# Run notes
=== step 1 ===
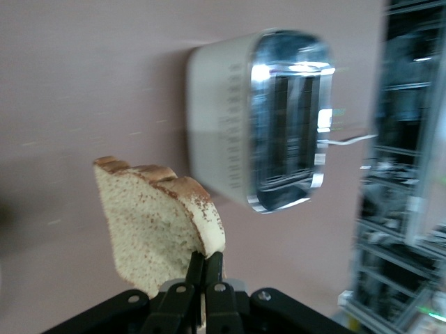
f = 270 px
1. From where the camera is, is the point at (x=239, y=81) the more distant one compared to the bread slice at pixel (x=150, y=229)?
yes
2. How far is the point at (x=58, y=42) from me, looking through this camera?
34.1 cm
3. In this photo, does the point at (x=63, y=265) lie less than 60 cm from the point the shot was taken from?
yes
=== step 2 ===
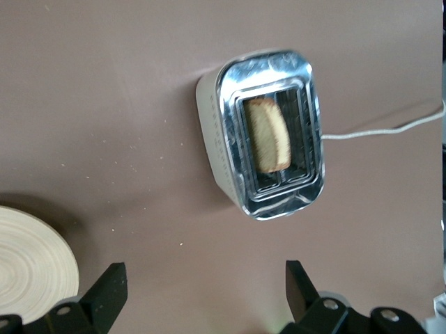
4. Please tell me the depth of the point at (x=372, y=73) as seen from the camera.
62.3 cm
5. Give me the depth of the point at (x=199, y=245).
59.9 cm
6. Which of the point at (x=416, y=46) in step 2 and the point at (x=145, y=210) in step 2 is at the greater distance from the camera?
the point at (x=416, y=46) in step 2
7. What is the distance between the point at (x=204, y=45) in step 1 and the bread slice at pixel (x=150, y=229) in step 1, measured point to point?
37.2 cm
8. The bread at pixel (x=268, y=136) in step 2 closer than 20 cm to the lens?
no
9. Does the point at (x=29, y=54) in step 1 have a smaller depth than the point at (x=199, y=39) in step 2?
yes
